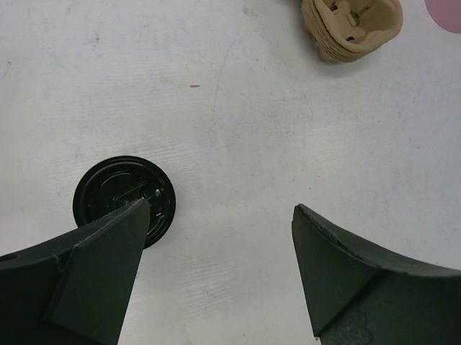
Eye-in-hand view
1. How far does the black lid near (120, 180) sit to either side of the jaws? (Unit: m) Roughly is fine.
0.10 meters to the left, roughly.
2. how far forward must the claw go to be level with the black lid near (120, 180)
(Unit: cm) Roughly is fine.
The black lid near (120, 180) is 9 centimeters ahead.
